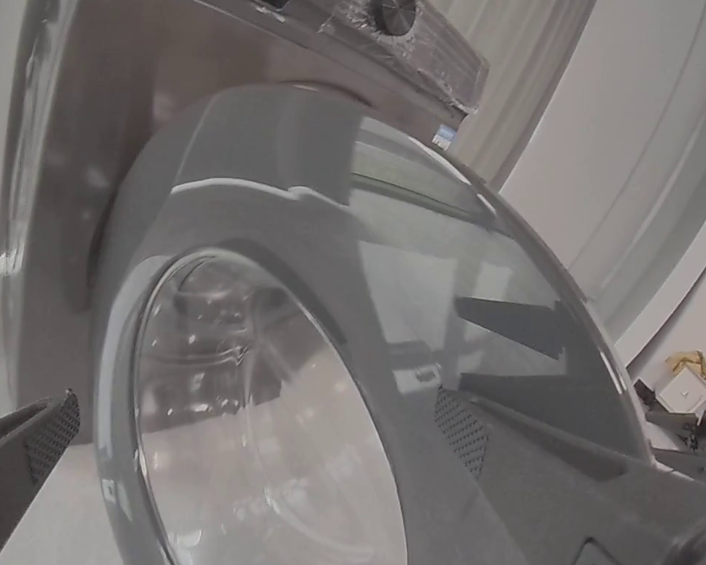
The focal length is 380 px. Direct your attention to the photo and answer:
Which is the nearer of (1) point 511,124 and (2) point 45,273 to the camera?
(2) point 45,273

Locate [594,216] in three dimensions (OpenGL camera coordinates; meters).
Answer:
(1.600, 0.362, -2.363)

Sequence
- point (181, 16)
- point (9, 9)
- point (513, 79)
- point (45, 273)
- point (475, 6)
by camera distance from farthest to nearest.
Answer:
point (513, 79) > point (475, 6) > point (9, 9) > point (45, 273) > point (181, 16)

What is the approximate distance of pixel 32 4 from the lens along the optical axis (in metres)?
0.38

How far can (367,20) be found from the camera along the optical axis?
0.33 metres

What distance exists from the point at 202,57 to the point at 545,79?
2.49 m

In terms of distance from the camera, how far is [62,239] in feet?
0.93

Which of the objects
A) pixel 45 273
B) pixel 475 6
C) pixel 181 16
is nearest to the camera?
pixel 181 16

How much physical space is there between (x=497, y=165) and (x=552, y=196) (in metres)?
0.48

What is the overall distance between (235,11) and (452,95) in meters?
0.37

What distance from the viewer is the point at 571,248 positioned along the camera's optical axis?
2485 millimetres

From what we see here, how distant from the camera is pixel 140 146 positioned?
27.9cm

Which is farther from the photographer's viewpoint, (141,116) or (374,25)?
(374,25)

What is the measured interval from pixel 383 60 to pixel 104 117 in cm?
30.8

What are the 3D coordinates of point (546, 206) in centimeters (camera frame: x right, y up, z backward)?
(133.1, 46.6, -251.8)

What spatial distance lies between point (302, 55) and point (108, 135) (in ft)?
0.65

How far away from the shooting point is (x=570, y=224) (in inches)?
96.77

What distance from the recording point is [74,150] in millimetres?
239

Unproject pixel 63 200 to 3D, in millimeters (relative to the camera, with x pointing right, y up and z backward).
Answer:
(-248, 64, -260)

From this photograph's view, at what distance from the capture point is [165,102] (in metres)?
0.27

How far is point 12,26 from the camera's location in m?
0.39

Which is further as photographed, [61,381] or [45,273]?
[61,381]

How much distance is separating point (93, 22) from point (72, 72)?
1.66 inches
